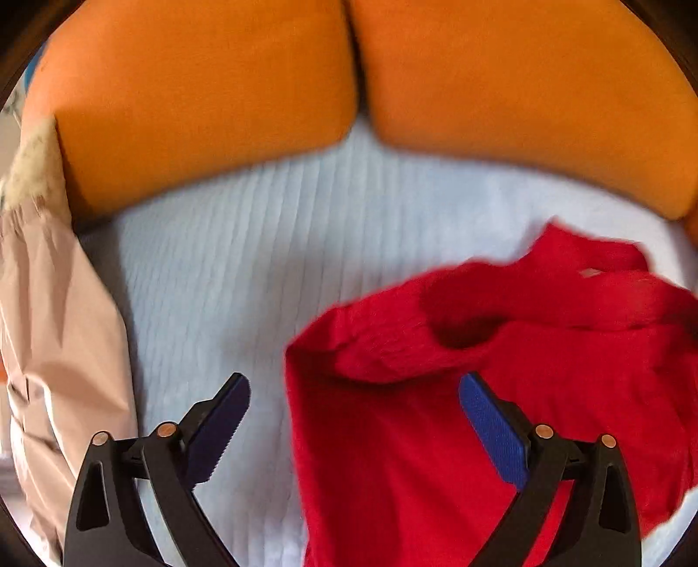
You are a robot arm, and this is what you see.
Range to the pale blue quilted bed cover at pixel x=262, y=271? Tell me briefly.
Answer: It's 22.4 cm away.
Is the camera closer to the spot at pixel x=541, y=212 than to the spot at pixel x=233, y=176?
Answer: Yes
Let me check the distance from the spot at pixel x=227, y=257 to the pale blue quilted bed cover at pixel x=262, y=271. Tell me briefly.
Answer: Roughly 4.3 cm.
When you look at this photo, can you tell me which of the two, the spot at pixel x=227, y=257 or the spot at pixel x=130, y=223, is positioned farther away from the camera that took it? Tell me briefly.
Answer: That's the spot at pixel x=130, y=223.
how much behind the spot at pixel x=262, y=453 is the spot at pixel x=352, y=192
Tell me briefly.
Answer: Roughly 6.1 cm farther from the camera.
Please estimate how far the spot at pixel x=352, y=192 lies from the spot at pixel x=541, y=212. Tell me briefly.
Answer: They're about 19.3 cm apart.
